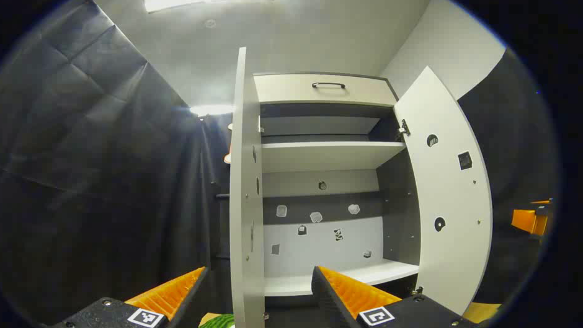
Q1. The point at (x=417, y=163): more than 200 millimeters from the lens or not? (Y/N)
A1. Y

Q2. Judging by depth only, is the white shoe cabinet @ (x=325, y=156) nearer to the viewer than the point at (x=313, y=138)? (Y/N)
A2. Y

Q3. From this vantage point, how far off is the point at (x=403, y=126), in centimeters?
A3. 55.6 centimeters

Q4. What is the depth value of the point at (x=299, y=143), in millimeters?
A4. 565 millimeters

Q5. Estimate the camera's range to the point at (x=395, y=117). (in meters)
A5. 0.605 meters

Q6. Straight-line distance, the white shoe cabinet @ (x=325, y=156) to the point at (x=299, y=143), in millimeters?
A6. 127 millimeters

